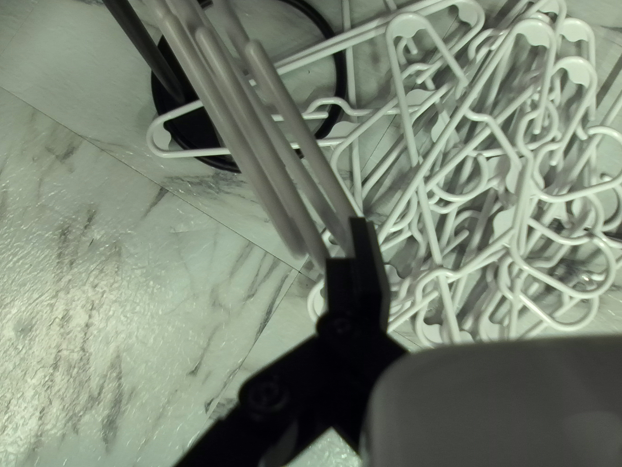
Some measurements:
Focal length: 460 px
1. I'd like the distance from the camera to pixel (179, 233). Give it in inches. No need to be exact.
15 in
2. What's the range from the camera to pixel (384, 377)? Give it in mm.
82 mm
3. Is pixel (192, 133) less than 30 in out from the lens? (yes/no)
Yes
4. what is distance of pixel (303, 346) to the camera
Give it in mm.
110 mm
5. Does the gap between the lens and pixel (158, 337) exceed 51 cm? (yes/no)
No
